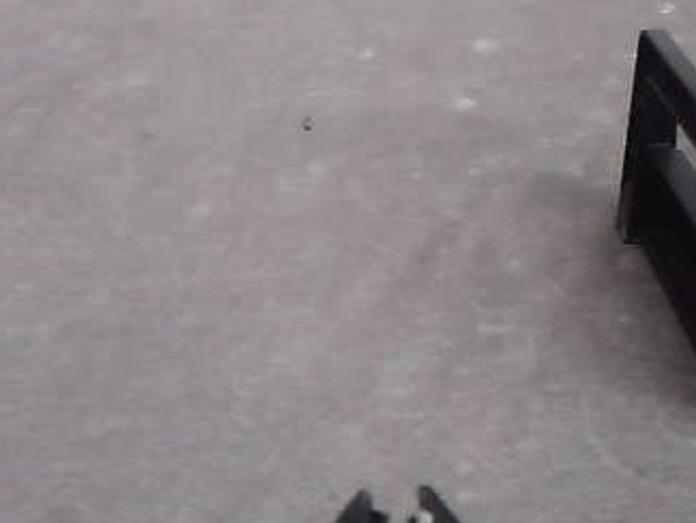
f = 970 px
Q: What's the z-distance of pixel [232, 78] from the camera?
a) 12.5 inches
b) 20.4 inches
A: b
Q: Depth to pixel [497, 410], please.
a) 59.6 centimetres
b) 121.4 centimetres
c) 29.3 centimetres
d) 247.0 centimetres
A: c
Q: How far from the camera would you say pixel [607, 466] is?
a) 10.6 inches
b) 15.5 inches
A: a
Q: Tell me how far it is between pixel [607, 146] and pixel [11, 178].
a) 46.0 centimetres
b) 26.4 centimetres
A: b
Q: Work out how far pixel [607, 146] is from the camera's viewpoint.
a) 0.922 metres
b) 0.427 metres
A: b
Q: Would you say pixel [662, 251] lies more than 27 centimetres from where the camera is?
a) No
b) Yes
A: b
